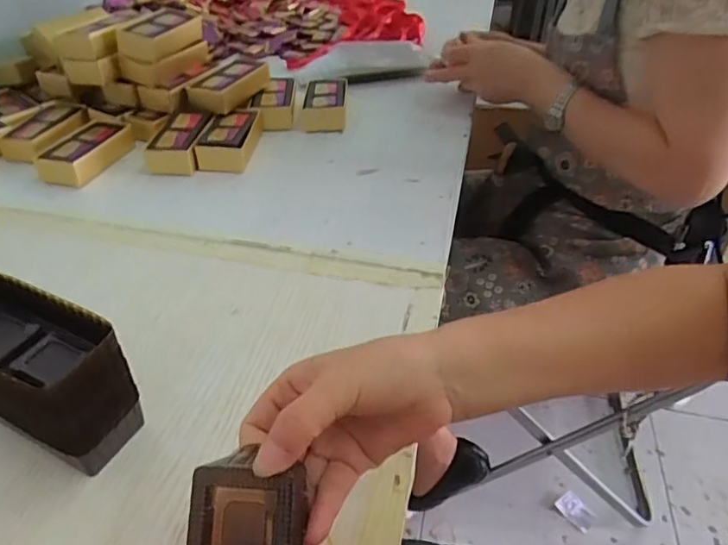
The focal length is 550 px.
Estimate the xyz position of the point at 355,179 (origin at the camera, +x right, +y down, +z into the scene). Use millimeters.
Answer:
(-11, -107, 630)

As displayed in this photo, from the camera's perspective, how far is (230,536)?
242 mm

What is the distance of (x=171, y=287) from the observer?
0.47 metres

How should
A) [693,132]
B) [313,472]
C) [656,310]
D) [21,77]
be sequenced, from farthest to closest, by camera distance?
[21,77] > [693,132] > [656,310] > [313,472]

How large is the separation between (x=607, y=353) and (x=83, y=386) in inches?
11.43

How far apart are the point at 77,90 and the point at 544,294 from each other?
691 millimetres

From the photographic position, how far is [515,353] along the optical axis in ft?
0.95

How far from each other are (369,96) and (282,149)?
0.20 meters

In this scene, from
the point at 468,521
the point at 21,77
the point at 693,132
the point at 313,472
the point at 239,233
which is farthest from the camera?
the point at 468,521

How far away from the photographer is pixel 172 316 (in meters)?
0.45

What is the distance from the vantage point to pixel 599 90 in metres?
0.66

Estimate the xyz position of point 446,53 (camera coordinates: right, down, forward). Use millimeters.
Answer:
(109, -296, 748)

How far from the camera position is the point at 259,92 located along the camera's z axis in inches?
29.34

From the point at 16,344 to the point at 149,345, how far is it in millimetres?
108

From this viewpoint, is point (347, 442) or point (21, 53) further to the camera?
point (21, 53)

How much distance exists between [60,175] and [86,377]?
39.5 centimetres

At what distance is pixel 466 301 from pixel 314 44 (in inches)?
22.32

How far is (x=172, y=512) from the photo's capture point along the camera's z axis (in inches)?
12.34

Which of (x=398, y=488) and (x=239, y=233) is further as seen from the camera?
(x=239, y=233)

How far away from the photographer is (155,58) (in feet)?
2.16

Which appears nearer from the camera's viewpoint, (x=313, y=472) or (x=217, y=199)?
(x=313, y=472)

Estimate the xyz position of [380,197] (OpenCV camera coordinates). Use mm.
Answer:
(17, -81, 600)

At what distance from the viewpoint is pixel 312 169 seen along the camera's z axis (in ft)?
2.11
